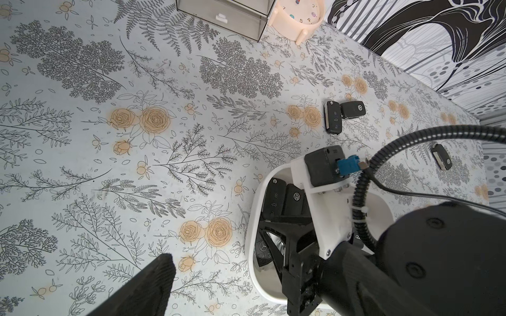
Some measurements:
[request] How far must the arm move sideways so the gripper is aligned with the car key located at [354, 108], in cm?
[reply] Roughly 21.0 cm to the right for the car key located at [354, 108].
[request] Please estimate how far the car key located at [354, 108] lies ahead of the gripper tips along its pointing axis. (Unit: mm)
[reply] 324 mm forward.
